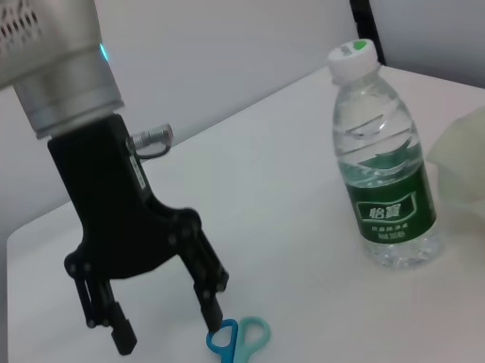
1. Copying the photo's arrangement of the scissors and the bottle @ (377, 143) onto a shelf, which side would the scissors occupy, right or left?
Left
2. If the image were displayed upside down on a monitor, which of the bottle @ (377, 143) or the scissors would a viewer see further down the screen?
The bottle
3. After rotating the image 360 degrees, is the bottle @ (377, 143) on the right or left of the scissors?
Right
